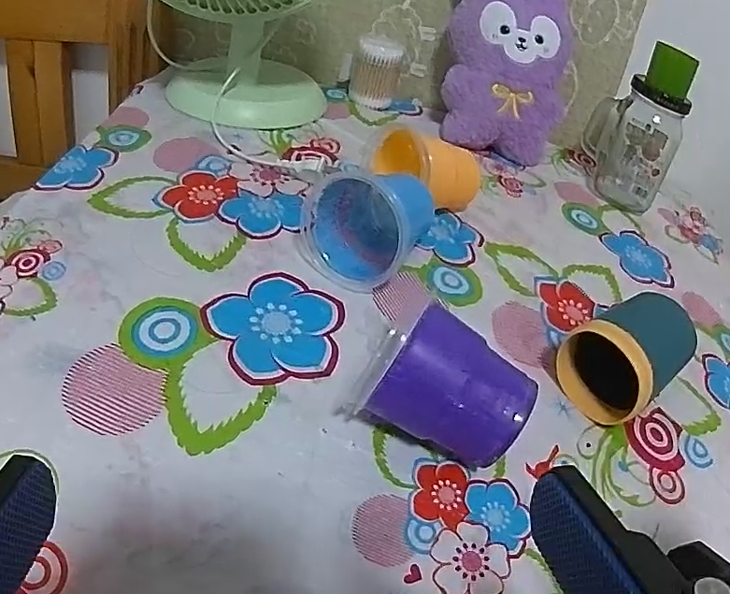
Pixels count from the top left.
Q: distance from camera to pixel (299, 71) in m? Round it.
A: 0.63 m.
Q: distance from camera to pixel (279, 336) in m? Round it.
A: 0.34 m.
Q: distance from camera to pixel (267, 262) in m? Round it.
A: 0.39 m.
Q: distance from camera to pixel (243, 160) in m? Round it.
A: 0.49 m.
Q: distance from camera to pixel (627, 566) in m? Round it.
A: 0.08 m.
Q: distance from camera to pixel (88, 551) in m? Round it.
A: 0.21 m.
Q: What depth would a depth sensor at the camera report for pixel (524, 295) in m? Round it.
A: 0.43 m.
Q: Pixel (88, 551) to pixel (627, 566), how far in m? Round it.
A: 0.22 m.
